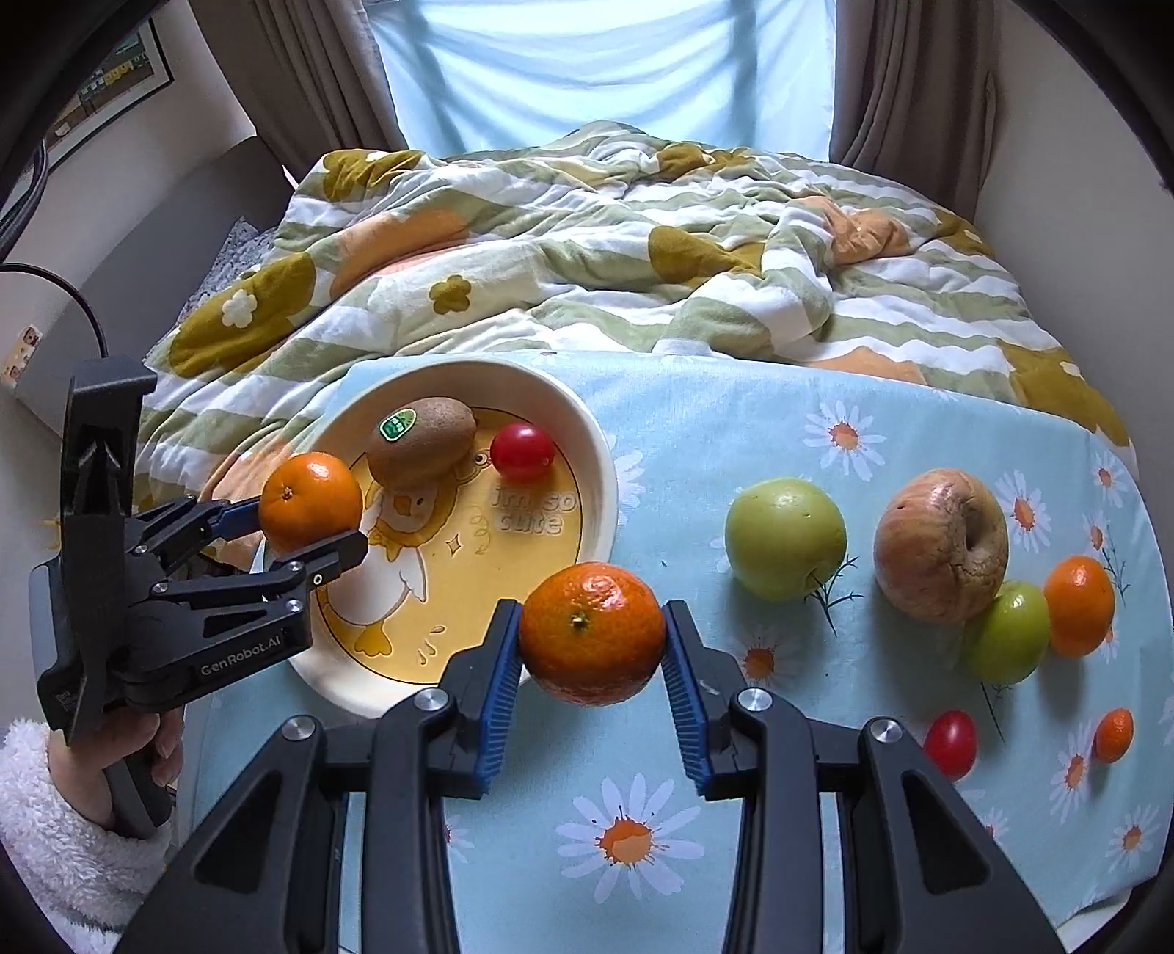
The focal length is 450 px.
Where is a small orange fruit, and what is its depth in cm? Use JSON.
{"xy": [593, 624], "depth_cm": 9.6}
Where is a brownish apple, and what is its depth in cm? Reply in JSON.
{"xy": [939, 548], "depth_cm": 14.0}
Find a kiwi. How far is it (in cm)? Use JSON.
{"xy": [425, 435], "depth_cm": 22.1}
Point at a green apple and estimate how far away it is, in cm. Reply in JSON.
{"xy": [784, 528], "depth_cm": 16.6}
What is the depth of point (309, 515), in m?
0.183
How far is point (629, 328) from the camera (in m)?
0.546
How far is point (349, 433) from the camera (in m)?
0.252
